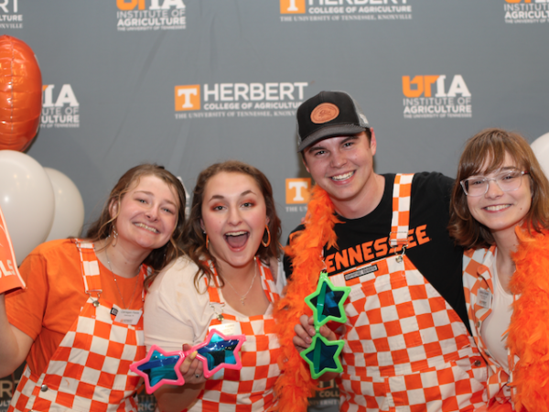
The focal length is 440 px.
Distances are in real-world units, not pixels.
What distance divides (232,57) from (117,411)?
6.39ft

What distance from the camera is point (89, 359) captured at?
68.5 inches

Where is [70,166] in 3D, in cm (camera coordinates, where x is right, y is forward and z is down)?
(-121, 271, -24)

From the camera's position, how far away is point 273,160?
2653 mm

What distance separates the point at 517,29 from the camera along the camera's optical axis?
100 inches

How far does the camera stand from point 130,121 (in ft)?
8.79

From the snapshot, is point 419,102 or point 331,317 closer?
point 331,317

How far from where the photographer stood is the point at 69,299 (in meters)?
1.78

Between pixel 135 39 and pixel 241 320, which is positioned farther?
pixel 135 39

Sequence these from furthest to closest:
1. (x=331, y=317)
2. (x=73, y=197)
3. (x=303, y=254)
1. (x=73, y=197)
2. (x=303, y=254)
3. (x=331, y=317)

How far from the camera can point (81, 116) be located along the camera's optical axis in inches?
107

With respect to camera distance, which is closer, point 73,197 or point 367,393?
point 367,393

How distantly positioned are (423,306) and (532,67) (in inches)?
70.0

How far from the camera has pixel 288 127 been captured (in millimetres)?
2649

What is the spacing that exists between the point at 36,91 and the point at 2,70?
0.54 feet

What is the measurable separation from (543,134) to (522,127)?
0.42 ft

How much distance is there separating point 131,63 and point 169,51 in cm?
24

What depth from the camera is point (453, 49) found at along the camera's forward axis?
101 inches

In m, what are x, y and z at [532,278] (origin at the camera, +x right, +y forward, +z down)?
(0.87, 1.41, 0.25)

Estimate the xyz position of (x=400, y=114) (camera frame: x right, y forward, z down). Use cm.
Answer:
(76, 260, -55)

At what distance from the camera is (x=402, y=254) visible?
1.74 metres

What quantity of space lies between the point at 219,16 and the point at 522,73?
6.10ft

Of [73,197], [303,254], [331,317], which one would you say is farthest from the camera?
[73,197]
